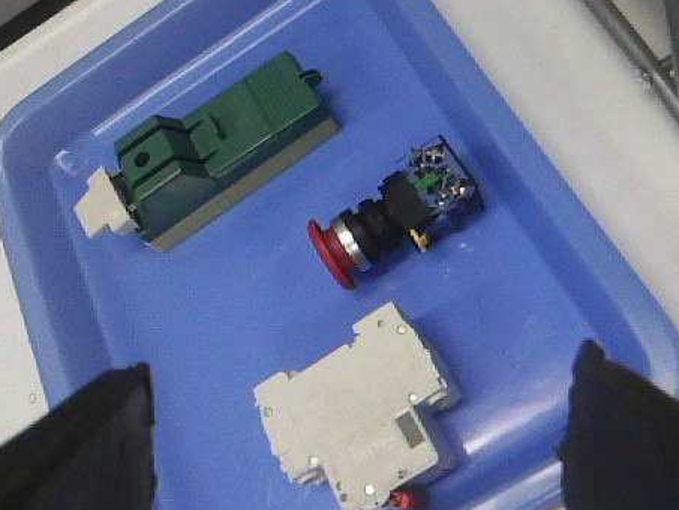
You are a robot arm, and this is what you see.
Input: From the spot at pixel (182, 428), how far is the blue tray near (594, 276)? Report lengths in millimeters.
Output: Best guess: 209 mm.
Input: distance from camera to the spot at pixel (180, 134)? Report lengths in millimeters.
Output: I'd say 377 mm.
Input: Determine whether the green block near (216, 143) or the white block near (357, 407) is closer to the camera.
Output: The white block is nearer.
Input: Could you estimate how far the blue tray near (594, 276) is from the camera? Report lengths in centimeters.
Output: Somewhere near 29.0 cm.
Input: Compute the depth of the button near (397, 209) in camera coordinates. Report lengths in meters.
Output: The depth is 0.322 m.
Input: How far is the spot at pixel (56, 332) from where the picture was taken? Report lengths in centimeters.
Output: Roughly 38.3 cm.
